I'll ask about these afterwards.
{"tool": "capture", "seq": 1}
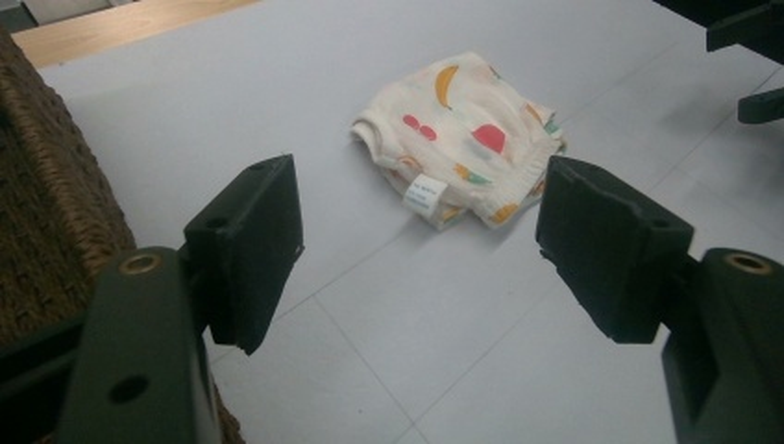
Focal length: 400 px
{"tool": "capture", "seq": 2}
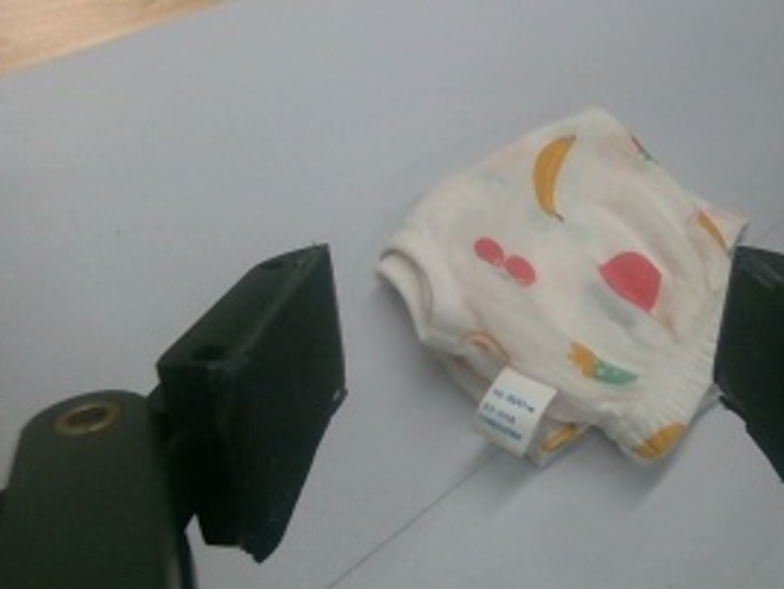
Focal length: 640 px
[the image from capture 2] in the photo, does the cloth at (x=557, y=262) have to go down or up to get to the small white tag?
down

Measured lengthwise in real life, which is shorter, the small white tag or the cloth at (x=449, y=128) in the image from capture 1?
the small white tag

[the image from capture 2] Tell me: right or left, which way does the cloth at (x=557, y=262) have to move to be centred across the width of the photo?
left

